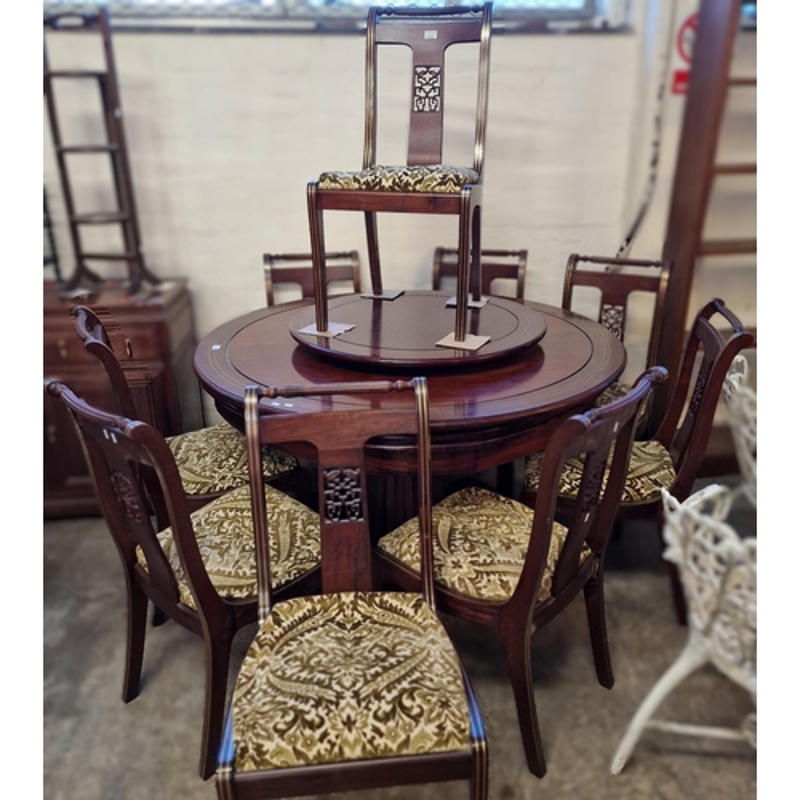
Question: Checking: how far is the point at x=517, y=437 from my camera right now?
Answer: Approximately 2.29 m

Question: Estimate depth: the round wooden dining table.
Answer: Approximately 2.37 m

Question: Can you tell me whether the point at x=146, y=88 or the upholstered seat cushion seen at x=348, y=684 is closer to the camera?
Answer: The upholstered seat cushion seen at x=348, y=684

Question: How much larger is the depth of the point at x=58, y=32 than that of the dining chair seen at x=530, y=549?
Answer: Approximately 1.05 m

Question: Now find how far the round wooden dining table seen at x=456, y=389 is from the dining chair seen at x=530, y=549.
Answer: Approximately 0.50 m

Question: Range to the point at x=216, y=136?
Answer: Approximately 3.25 m

Question: Tell me how far it is between the point at x=146, y=88 and the upholstered seat cushion seen at x=348, y=684.
Answer: Approximately 2.29 m

